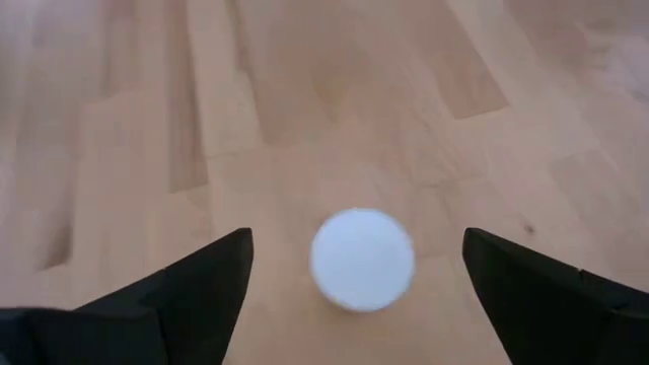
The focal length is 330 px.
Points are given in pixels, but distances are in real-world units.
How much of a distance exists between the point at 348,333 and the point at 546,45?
0.927 ft

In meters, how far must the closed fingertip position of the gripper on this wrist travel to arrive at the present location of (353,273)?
0.03

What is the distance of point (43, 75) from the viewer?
27.3 cm

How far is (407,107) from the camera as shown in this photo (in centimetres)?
25.2

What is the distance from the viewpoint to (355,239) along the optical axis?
14.4 cm

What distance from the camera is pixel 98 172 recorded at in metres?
0.23

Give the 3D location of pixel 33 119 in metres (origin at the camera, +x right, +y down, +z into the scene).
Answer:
(-0.229, -0.052, 0.255)

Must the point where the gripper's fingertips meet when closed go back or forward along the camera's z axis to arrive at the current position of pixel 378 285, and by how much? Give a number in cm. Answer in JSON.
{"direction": "forward", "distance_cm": 2.6}

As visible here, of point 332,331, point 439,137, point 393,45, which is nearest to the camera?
point 332,331

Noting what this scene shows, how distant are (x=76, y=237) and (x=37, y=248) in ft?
0.08

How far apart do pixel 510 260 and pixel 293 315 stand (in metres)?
0.14

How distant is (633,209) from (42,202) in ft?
1.31

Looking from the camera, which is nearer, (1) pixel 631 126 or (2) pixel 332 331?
(2) pixel 332 331

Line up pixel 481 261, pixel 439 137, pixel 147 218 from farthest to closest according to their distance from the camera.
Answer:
pixel 439 137
pixel 147 218
pixel 481 261

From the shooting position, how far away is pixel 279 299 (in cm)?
19.6

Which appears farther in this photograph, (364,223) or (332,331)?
(332,331)

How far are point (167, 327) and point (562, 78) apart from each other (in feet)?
1.04

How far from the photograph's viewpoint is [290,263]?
205 mm

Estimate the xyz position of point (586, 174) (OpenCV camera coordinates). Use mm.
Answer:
(181, -7, 226)

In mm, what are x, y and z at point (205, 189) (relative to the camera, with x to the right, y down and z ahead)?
(-83, 3, 227)

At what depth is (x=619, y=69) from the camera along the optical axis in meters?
0.26

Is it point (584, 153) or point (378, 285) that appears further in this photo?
point (584, 153)

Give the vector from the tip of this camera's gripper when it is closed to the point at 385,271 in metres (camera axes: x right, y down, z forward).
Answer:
(0.015, 0.018, 0.028)

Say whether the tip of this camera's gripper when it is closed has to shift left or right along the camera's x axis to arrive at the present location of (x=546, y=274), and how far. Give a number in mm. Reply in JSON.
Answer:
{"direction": "right", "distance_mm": 38}

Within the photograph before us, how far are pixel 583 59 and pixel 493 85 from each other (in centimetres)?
8.4

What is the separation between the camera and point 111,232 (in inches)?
8.48

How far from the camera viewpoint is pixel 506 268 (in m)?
0.08
